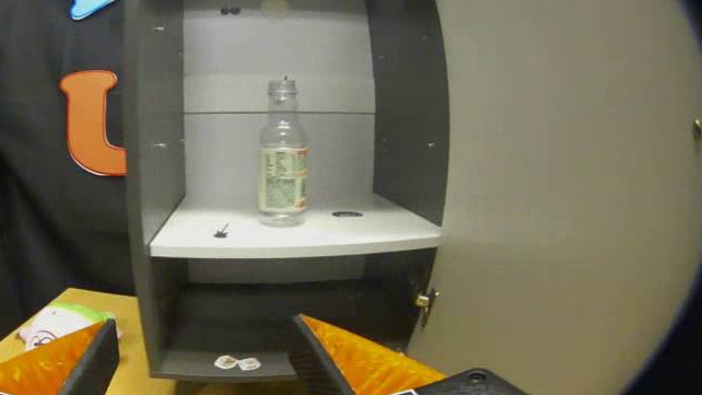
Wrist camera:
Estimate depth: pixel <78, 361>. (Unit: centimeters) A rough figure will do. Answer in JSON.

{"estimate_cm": 8}

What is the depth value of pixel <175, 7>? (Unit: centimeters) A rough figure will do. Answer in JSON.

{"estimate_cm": 42}

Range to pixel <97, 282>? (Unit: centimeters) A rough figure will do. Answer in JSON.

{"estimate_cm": 71}

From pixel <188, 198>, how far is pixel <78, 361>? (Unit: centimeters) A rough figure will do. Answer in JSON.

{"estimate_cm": 50}

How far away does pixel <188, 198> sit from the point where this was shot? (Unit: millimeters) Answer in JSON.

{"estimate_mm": 542}

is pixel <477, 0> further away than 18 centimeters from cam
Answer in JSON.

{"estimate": true}

